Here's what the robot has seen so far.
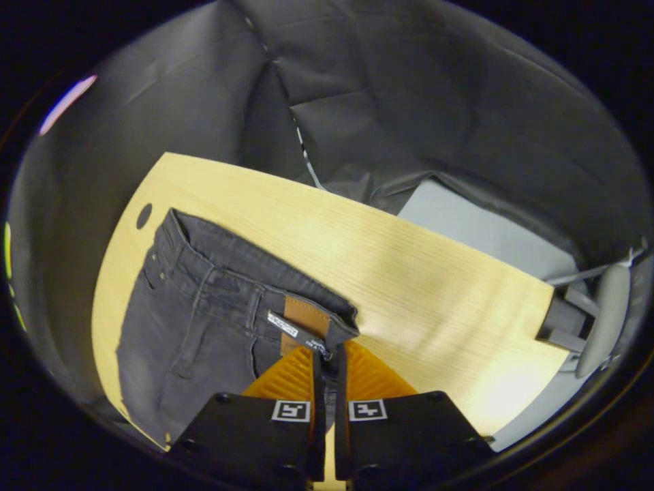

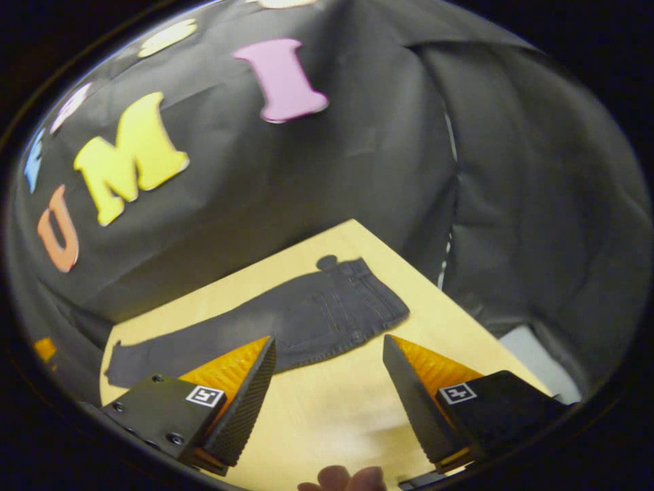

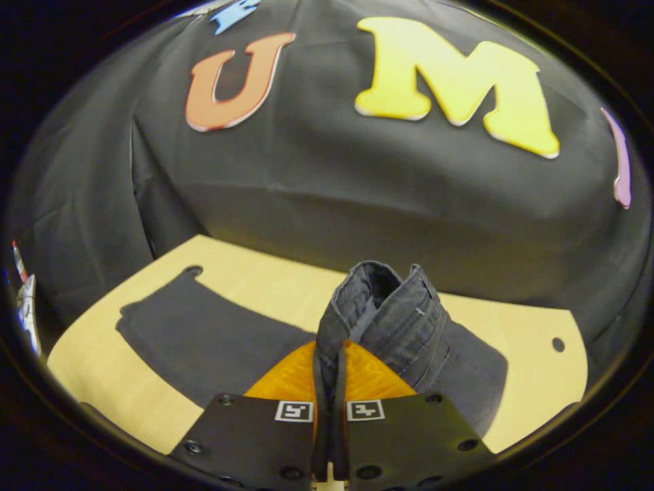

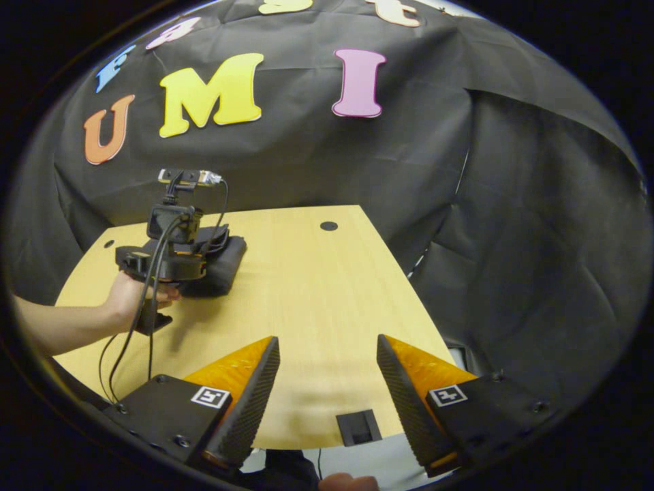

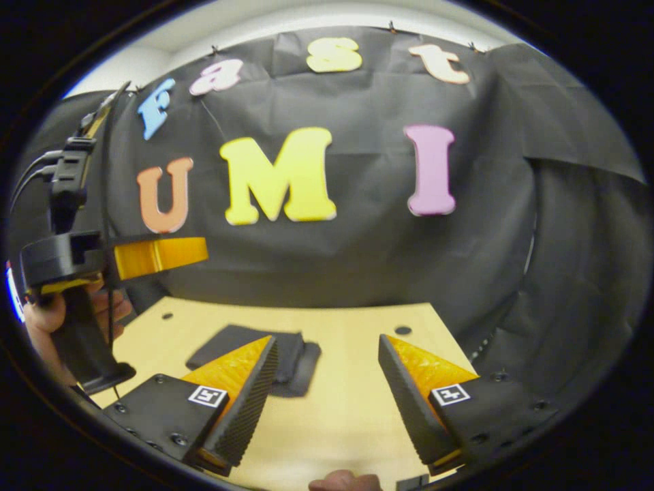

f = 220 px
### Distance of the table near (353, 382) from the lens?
About 41 cm

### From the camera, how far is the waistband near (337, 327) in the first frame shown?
About 13 cm

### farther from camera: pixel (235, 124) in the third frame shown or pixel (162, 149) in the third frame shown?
Pixel (162, 149) in the third frame shown

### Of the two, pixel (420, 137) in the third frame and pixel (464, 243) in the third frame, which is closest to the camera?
Pixel (420, 137) in the third frame

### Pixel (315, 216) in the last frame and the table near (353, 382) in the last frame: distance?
About 53 cm

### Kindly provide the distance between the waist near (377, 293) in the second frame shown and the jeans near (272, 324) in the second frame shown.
About 19 cm

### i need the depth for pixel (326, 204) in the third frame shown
About 43 cm

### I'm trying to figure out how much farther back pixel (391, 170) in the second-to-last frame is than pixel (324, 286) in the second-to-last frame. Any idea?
About 21 cm

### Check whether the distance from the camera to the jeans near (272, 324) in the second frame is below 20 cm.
No

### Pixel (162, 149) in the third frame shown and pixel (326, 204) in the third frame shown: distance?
About 61 cm

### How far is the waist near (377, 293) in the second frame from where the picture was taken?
About 34 cm

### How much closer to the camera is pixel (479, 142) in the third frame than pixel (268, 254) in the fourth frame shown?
29 cm

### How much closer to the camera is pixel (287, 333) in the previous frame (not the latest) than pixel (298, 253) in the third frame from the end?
17 cm

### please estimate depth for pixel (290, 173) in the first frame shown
About 80 cm

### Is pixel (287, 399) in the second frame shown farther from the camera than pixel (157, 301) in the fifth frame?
No

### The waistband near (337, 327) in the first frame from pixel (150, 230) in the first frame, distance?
About 32 cm

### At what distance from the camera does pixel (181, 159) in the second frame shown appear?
About 41 cm

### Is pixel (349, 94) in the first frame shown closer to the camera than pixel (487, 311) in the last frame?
Yes

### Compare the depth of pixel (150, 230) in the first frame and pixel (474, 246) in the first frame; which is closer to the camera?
Pixel (150, 230) in the first frame

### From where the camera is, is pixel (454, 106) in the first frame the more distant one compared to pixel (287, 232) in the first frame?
Yes

